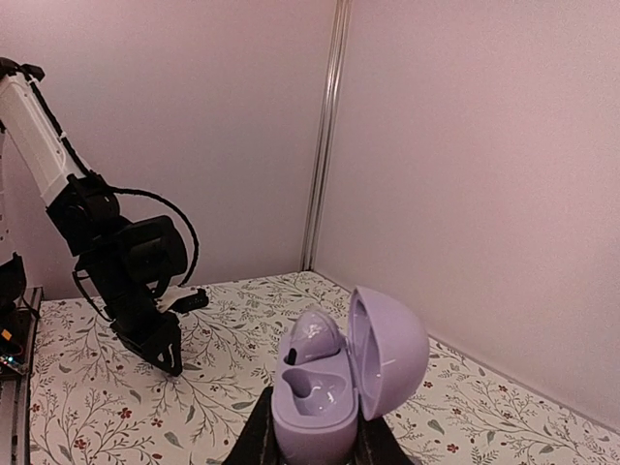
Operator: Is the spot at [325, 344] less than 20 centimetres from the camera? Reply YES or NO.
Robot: YES
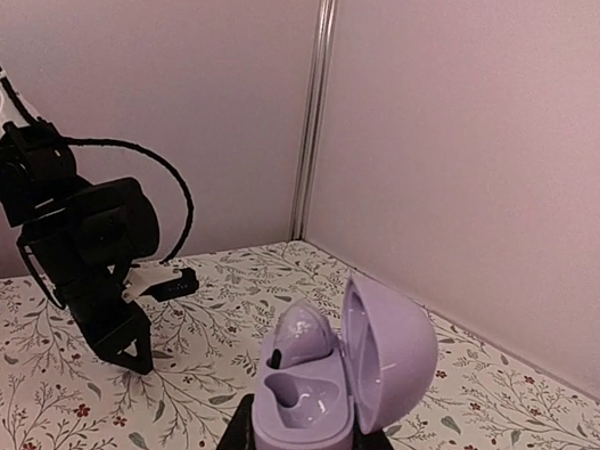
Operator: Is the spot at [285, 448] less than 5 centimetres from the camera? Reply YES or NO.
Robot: NO
